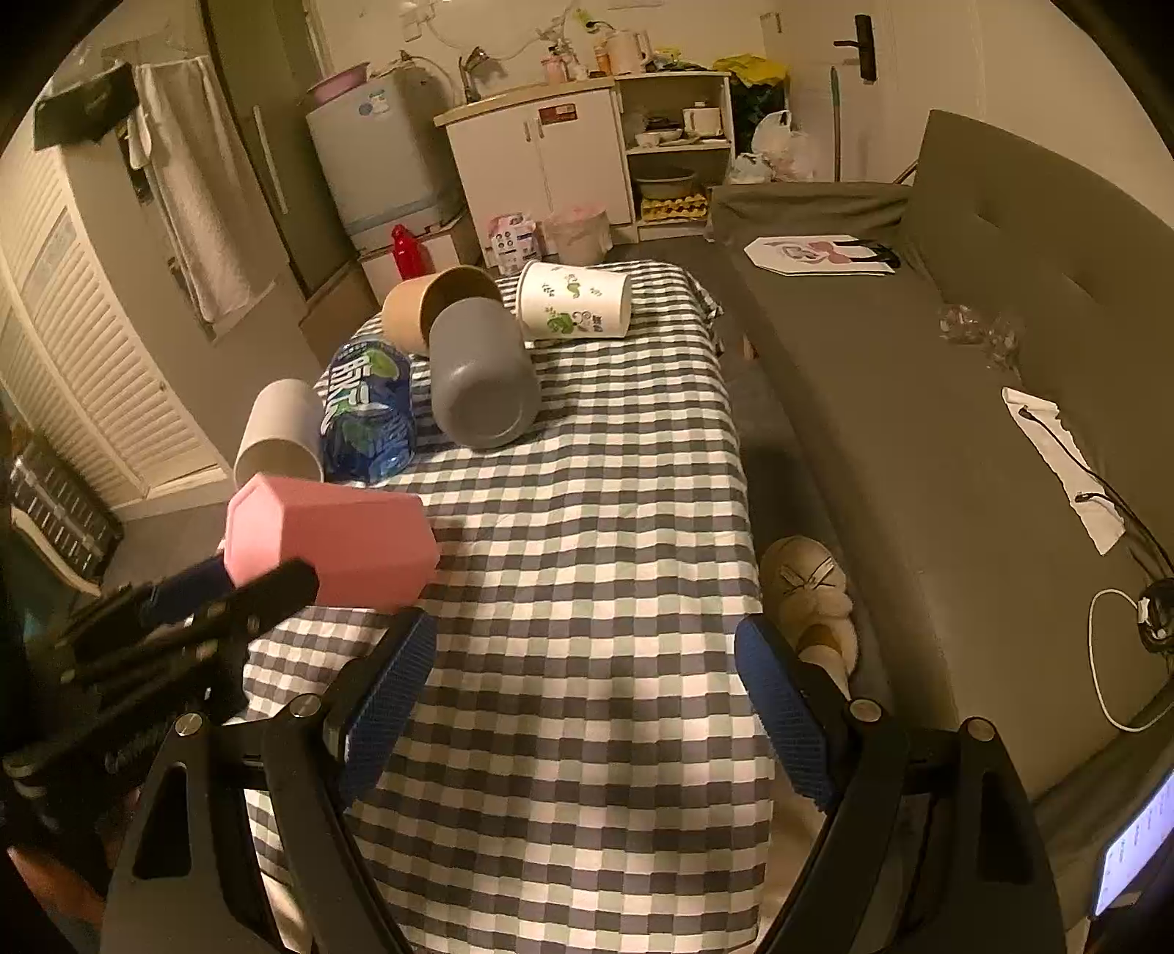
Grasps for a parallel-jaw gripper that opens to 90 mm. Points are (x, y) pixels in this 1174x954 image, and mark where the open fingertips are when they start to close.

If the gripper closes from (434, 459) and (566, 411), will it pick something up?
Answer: No

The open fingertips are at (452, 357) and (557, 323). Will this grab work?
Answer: No

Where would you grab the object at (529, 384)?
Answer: [[425, 387], [542, 348]]

